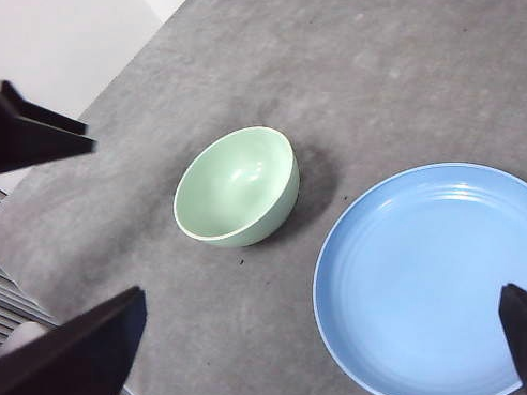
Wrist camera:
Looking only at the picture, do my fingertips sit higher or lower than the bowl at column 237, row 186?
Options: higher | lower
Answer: lower
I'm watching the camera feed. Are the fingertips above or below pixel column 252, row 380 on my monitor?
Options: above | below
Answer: above
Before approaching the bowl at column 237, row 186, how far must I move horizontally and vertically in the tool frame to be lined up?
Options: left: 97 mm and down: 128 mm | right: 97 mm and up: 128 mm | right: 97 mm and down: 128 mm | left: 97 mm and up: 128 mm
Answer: left: 97 mm and down: 128 mm
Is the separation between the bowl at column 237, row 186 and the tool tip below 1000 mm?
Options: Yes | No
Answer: Yes
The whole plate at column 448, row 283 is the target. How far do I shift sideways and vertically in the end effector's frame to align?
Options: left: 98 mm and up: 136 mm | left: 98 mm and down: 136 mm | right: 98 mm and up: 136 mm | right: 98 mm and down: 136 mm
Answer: right: 98 mm and down: 136 mm
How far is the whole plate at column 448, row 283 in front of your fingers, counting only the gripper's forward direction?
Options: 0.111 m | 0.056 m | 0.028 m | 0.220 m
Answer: 0.220 m
